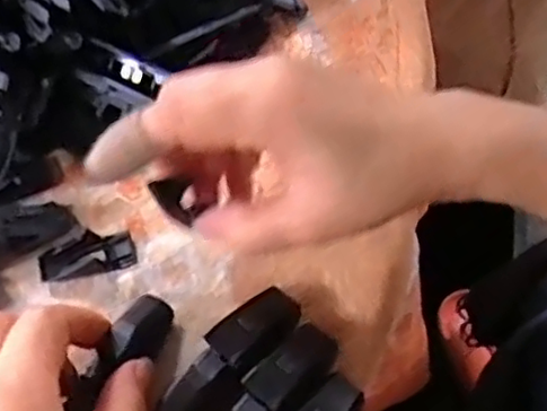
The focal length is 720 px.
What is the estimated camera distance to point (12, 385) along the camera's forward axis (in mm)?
243

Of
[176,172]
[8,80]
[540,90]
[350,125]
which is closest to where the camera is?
[350,125]

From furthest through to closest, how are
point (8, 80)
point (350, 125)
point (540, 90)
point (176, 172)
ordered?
point (540, 90) → point (8, 80) → point (176, 172) → point (350, 125)

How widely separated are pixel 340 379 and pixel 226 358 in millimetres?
49

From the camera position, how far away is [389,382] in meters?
0.400

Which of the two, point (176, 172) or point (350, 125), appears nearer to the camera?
point (350, 125)

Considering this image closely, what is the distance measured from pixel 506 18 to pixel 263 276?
629 millimetres

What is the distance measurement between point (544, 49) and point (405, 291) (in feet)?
2.120

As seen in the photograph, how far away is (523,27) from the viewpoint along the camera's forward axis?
85.1 cm

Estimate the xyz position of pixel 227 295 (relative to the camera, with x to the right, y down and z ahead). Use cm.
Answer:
(-2.0, 4.1, 32.7)

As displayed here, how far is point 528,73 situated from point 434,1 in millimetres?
200

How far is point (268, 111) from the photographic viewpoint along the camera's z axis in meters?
0.262

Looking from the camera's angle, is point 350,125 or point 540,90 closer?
point 350,125

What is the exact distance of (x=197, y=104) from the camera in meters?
0.265

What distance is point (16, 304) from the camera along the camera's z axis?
32.9 cm

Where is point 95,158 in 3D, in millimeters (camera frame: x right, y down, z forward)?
(-65, -17, 274)

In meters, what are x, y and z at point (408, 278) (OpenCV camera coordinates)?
(0.067, 0.036, 0.350)

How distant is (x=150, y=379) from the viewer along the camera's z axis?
0.299 m

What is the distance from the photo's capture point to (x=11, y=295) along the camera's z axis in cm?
33.2

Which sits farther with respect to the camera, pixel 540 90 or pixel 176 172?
pixel 540 90

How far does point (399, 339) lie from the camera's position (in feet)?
1.259

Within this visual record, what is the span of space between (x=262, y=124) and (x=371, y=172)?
4.4cm

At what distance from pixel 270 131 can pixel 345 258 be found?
3.61 inches
